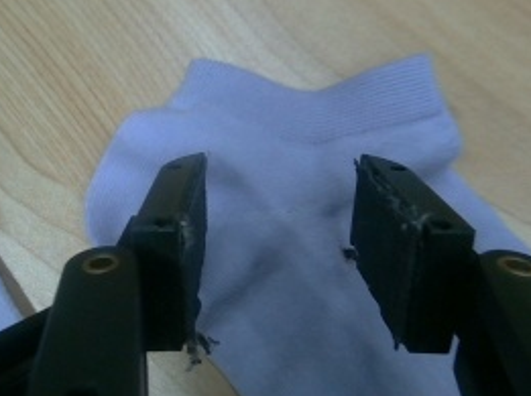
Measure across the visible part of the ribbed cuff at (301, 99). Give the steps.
True size ≈ 7.6 cm
Endpoints: (169, 102), (440, 97)
Size in the image = √((440 - 169)² + (102 - 97)²) = 271 px
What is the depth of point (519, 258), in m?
0.07
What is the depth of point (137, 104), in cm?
13.2
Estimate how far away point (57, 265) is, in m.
0.12
